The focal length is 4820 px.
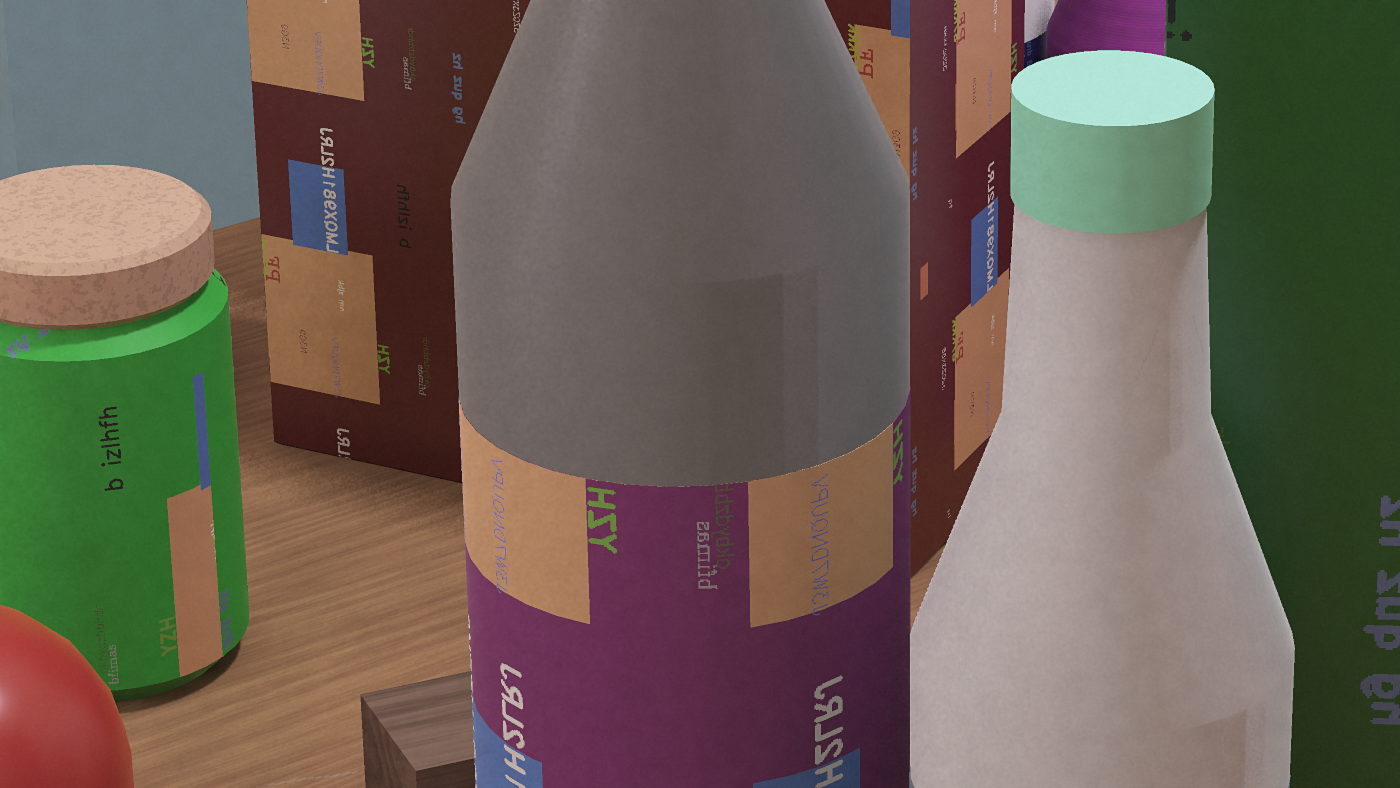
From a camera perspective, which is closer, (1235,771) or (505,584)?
(1235,771)

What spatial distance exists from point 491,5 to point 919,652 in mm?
344

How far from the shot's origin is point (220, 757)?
3.294 ft

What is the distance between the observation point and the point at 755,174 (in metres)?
0.765

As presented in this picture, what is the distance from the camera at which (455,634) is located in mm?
1051

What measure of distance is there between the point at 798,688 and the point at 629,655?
29mm

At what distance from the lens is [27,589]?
3.317 ft

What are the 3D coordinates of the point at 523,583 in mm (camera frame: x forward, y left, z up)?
(799, 29, -31)

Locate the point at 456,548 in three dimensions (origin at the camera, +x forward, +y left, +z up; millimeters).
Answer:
(1088, 55, -35)

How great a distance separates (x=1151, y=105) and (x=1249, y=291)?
7.7 centimetres

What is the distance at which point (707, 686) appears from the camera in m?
0.795

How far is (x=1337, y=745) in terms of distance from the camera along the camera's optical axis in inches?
31.95

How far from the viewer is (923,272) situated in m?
1.044

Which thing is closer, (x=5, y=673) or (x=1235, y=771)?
(x=1235, y=771)

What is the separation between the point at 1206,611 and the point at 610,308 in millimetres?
109

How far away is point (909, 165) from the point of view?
3.366ft

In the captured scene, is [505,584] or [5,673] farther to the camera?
[5,673]

